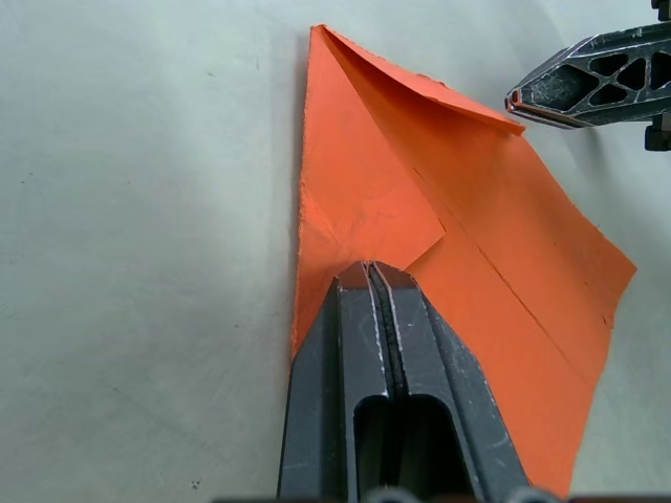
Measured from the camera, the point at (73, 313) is 7.2 cm away.
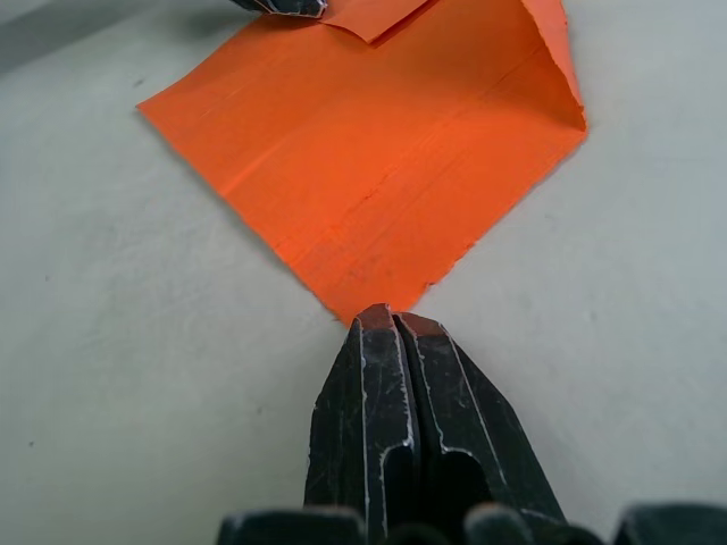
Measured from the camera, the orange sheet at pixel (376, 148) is 14.0 cm away.
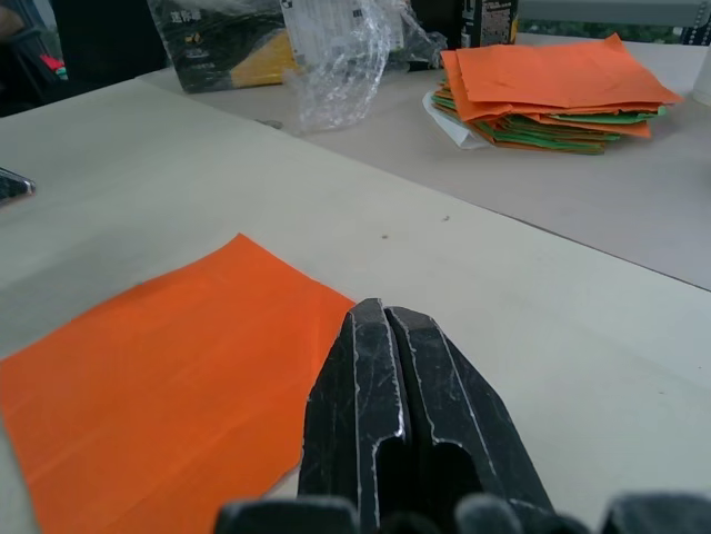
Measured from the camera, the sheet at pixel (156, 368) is 20.1 cm away.
